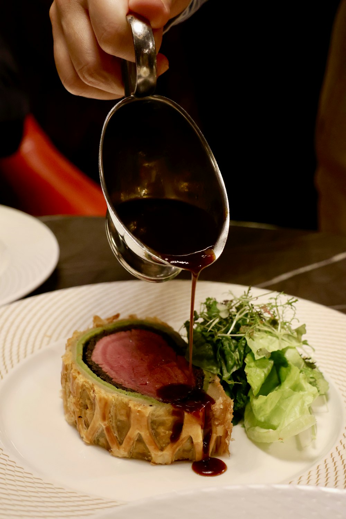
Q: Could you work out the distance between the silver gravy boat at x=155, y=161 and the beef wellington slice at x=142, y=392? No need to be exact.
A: The silver gravy boat at x=155, y=161 and the beef wellington slice at x=142, y=392 sit about 12 cm from each other.
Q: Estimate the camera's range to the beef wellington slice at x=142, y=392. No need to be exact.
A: Looking through the camera, the beef wellington slice at x=142, y=392 is about 41 cm away.
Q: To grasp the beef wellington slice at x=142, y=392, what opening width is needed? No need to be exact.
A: Side to side, the width of the beef wellington slice at x=142, y=392 is about 10 cm.
